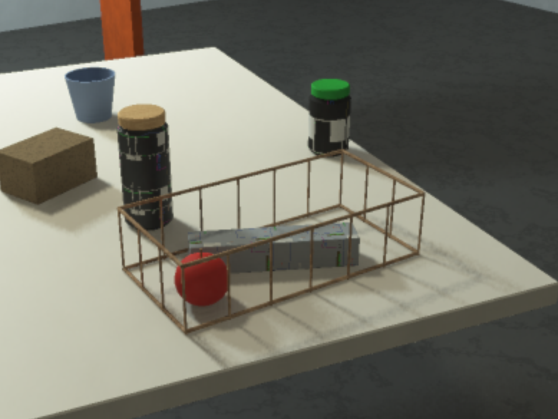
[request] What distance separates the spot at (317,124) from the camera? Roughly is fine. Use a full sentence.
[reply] The spot at (317,124) is at a depth of 1.3 m.
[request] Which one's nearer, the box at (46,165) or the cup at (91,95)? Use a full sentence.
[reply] Measured from the camera, the closer of the box at (46,165) and the cup at (91,95) is the box.
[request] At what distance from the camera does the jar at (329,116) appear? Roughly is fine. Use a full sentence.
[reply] The jar at (329,116) appears at a camera distance of 1.3 m.
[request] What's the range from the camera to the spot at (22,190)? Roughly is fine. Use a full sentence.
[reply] The z-distance from the camera to the spot at (22,190) is 1.2 m.
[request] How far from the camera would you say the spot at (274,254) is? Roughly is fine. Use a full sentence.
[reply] In camera coordinates, the spot at (274,254) has a depth of 1.0 m.
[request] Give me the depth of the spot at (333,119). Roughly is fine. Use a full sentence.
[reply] From the viewpoint of this photo, the spot at (333,119) is 1.3 m away.
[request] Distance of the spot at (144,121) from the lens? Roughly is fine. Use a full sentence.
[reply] Looking through the camera, the spot at (144,121) is about 1.0 m away.
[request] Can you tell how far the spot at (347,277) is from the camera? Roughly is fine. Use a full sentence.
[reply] The estimated depth of the spot at (347,277) from the camera is 1.0 m.
